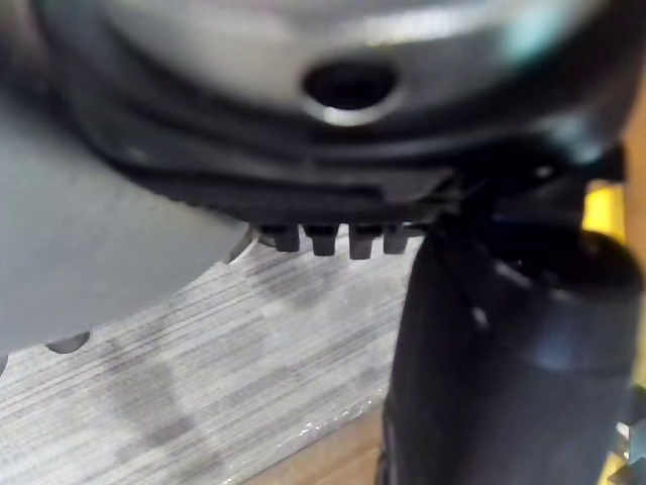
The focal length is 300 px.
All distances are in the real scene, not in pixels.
the spot at (101, 397) distance from the spot at (52, 424) ... 3.7 inches
the spot at (230, 301) distance from the spot at (302, 462) ... 16.1 inches
the spot at (12, 399) distance from the spot at (3, 300) ... 27.2 inches
the spot at (302, 462) camera distance ... 26.9 inches
